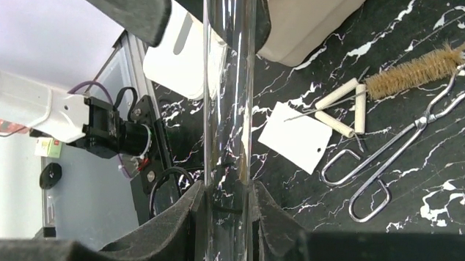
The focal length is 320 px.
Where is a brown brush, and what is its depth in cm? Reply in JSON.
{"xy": [432, 67], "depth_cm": 29.7}
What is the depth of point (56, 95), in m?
0.459
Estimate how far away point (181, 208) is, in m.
0.104
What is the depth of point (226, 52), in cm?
10.8
